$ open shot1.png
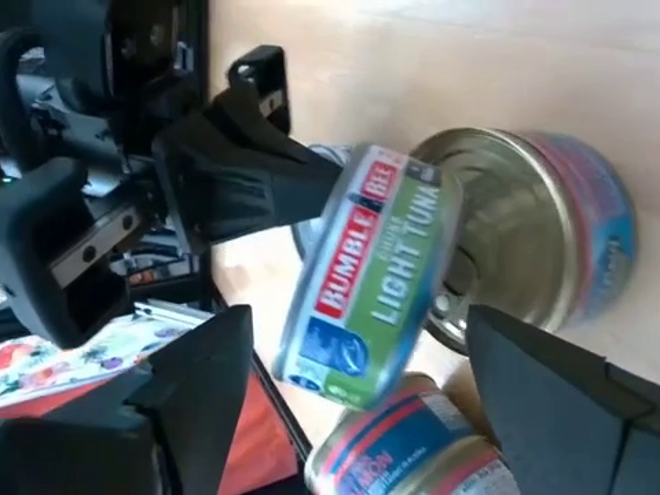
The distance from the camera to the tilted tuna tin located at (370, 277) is 11.8 cm.
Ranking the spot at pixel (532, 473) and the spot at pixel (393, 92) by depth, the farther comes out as the spot at pixel (393, 92).
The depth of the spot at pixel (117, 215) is 16.9 cm.
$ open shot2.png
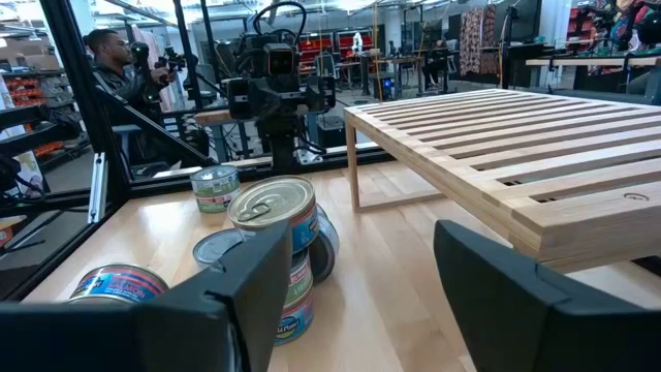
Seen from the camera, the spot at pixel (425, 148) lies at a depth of 27.0 cm.
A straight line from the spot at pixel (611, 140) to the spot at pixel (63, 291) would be 59.8 cm long.
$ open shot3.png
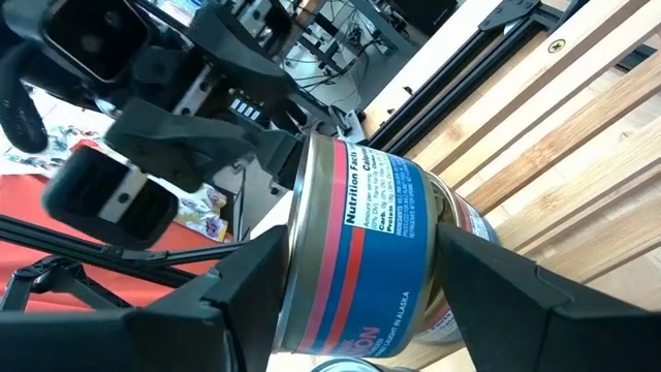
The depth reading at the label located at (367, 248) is 9.8 cm.
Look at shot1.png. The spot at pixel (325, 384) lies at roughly 12.1 cm from the camera.
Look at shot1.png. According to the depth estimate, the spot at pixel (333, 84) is 30.5 cm from the camera.
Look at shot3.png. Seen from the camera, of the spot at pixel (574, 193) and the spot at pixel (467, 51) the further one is the spot at pixel (467, 51).
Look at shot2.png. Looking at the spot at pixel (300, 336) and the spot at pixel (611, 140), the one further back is the spot at pixel (300, 336).
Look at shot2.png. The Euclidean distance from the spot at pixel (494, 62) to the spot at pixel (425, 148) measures 396.1 cm.
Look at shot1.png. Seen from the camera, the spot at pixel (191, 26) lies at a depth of 49.0 cm.
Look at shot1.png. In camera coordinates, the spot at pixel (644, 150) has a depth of 15.0 cm.
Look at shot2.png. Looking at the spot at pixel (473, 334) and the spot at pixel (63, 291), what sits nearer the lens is the spot at pixel (473, 334).
